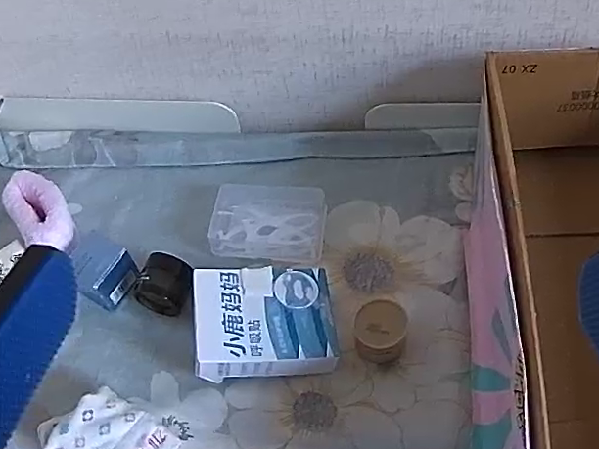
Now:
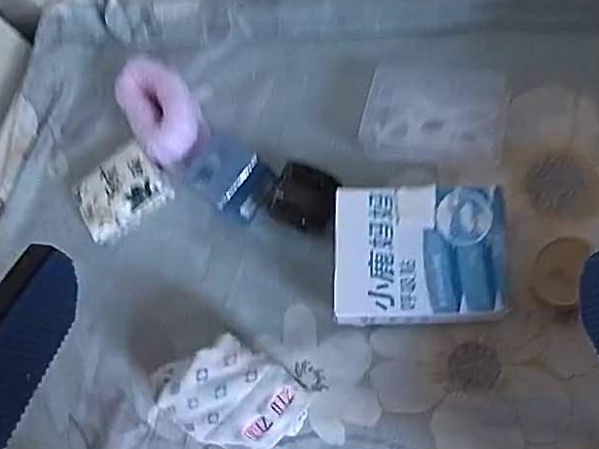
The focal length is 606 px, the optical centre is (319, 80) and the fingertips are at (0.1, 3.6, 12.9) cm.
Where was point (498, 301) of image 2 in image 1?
[329, 351]
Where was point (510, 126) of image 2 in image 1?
[328, 231]
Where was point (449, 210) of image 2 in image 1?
[284, 284]
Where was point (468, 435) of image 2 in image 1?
out of view
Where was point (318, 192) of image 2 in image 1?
[176, 277]
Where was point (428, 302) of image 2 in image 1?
[272, 351]
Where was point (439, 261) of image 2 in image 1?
[279, 321]
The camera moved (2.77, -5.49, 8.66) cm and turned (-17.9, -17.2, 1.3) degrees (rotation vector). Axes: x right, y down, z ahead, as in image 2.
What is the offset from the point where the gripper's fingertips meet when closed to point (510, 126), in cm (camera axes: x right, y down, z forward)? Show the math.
Same point in image 1: (328, 231)
Lens distortion: small
Without the rotation = (328, 231) rotated by (17.9, 17.2, -1.3) degrees = (516, 38)
Shift in y = 38 - 126 = -88 px
Pixels from centre = 38 - 80 = -42 px
Depth = (focal length · move down - pixels from centre · move ahead) / shift = (606 · (-5.49) - (-42) · 8.66) / (-88) = (-3326.94 - (-363.72)) / (-88) = -2963.22 / (-88) = 33.7 cm
Right of the camera ≈ 11.1 cm
Down from the camera ≈ 2.7 cm
Offset = (right, down, depth) - fingertips = (11.1, 2.7, 33.7) - (0.1, 3.6, 12.9) = (11.0, -0.9, 20.8) cm
Would closing now pinch that exact spot? no
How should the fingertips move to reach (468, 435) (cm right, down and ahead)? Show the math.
Same point in image 1: out of view, so can't triangulate
Depth by eye ≈ 25.9 cm
Right of the camera ≈ 7.5 cm
Down from the camera ≈ 17.8 cm
Offset = (right, down, depth) - fingertips = (7.5, 17.8, 25.9) - (0.1, 3.6, 12.9) = (7.4, 14.2, 13.0) cm
Would closing now pinch that exact spot? no
